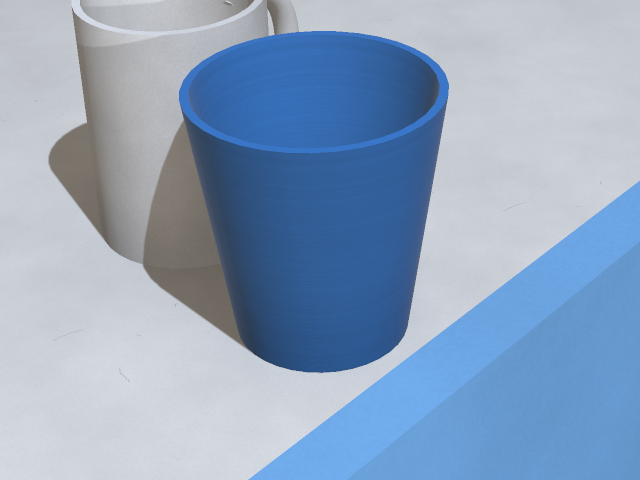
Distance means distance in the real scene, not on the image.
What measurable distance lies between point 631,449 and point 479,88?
40.9 centimetres

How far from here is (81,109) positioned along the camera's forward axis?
2.160 ft

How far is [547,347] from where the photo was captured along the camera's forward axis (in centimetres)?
22.7

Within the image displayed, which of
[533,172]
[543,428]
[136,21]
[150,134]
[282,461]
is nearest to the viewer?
[282,461]

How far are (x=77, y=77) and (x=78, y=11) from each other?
0.17 m

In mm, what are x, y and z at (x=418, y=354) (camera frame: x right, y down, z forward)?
(15, 17, 216)

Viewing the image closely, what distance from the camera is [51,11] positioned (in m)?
0.75

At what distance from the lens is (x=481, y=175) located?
0.60 meters

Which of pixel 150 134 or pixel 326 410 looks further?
pixel 150 134

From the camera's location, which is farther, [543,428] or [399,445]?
[543,428]

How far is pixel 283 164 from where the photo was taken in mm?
434

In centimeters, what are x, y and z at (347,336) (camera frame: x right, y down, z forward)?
(0.9, 3.2, 48.1)

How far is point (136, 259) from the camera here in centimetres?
55.0

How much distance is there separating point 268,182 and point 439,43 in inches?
11.25

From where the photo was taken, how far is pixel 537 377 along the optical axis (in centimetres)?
22.8

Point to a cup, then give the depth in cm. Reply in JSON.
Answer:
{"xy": [317, 209], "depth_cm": 44.4}

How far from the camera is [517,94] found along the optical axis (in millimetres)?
657

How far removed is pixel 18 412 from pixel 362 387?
0.371 feet
